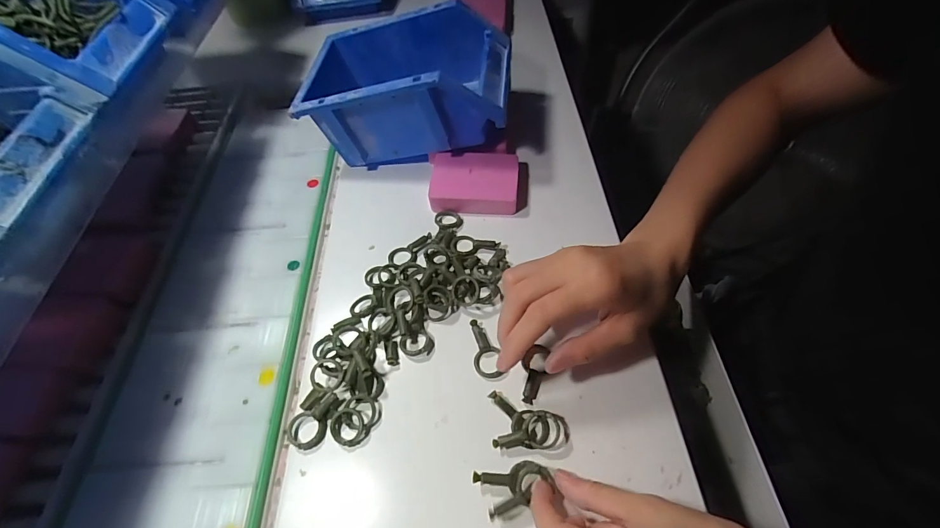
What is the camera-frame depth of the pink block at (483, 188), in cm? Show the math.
Edges: (429, 182), (527, 186)
Real size parallel to the image plane ≈ 9.1 cm
Size in pixels = sqrt((527 - 429)^2 + (186 - 182)^2) = 98 px
Focal length ≈ 400 px
Depth = focal length * real size / size in pixels = 400 * 9.1 / 98 = 37.1 cm
